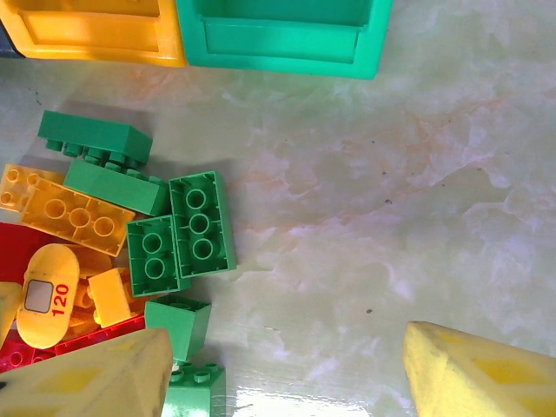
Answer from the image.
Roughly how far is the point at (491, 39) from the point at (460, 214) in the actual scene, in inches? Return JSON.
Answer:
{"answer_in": 4.9}
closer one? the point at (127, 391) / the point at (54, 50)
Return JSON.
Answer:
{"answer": "point at (127, 391)"}
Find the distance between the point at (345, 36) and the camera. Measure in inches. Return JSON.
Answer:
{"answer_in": 7.7}
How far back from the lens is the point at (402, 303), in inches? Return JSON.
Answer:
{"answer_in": 8.4}
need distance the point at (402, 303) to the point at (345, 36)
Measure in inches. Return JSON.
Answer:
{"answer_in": 6.5}
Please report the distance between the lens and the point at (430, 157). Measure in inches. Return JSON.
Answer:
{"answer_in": 8.8}
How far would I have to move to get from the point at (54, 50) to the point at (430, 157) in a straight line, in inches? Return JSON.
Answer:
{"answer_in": 10.3}
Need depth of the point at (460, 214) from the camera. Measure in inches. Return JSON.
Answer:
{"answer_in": 8.5}
